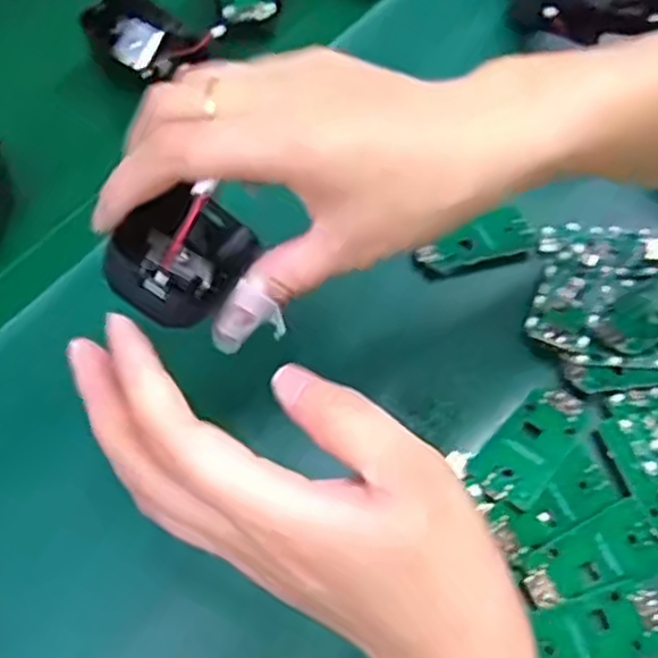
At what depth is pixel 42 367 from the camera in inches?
15.13

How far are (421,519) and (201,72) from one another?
173 mm

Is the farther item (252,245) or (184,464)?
(252,245)

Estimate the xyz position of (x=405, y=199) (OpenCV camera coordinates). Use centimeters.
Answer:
(2.5, -4.2, 24.6)

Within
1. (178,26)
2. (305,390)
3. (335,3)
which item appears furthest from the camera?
(335,3)

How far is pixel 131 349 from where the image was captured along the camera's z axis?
0.688 feet

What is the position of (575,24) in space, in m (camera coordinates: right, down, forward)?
(0.135, -0.166, 0.421)

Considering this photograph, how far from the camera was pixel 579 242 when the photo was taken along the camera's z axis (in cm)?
39.5

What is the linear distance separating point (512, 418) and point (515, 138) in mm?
142

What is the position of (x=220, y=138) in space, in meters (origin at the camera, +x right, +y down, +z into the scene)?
(-0.034, -0.060, 0.237)

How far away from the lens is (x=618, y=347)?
35.4 cm

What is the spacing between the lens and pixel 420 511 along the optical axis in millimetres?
193

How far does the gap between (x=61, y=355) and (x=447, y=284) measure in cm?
20.8

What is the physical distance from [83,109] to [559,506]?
1.201 feet

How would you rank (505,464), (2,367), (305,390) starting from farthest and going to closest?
(2,367) > (505,464) > (305,390)

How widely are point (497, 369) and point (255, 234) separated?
0.458 ft

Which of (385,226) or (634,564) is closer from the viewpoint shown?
(385,226)

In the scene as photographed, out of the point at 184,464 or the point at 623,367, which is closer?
the point at 184,464

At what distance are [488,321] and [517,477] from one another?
8.8 cm

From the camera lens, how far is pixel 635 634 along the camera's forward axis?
29.6cm

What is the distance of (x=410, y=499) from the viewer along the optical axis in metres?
0.195

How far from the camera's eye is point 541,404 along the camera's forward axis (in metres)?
0.341

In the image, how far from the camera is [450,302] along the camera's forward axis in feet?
1.258
